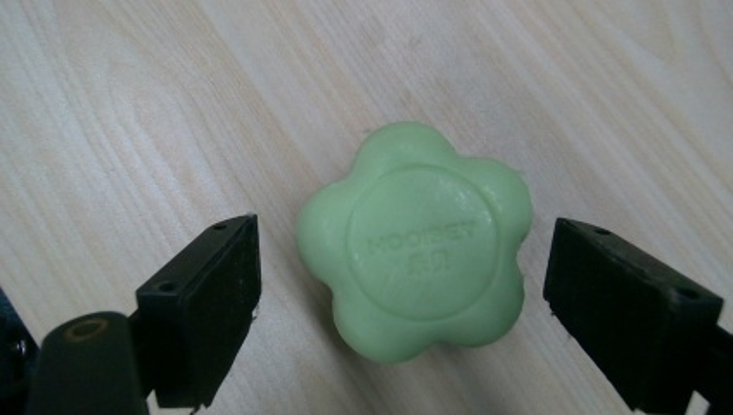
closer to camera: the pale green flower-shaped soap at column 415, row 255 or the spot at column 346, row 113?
The pale green flower-shaped soap at column 415, row 255 is closer to the camera.
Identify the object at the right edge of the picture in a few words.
A black gripper finger
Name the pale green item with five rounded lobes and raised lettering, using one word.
Soap
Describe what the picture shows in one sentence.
A green flower-shaped bar of soap lies on a light wood-grain surface between two black gripper fingers.
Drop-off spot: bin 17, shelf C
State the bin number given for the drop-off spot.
Bin 17
